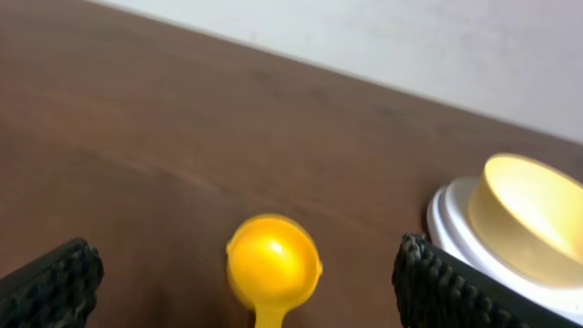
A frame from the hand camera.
To get to the bright yellow scoop at 274,271 in this view, which way must the white scale at 453,234 slide, left or right?
(A) right (B) left
-> (B)
Should the gripper move down or up in the image to stay away from the bright yellow scoop at 274,271?
(A) up (B) down
-> (A)
